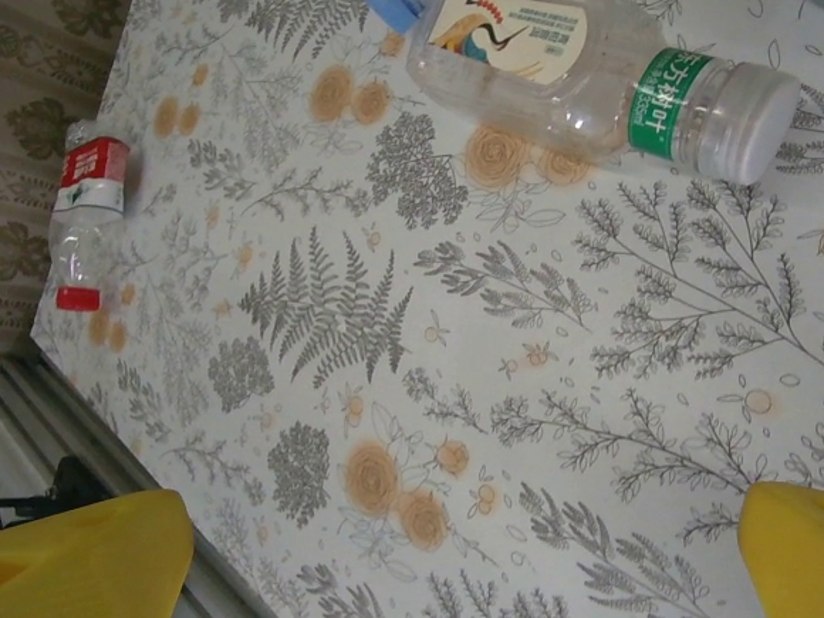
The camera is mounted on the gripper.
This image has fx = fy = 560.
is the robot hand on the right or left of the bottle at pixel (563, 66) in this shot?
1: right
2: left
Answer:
2
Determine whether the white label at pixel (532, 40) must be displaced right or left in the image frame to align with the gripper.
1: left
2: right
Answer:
1
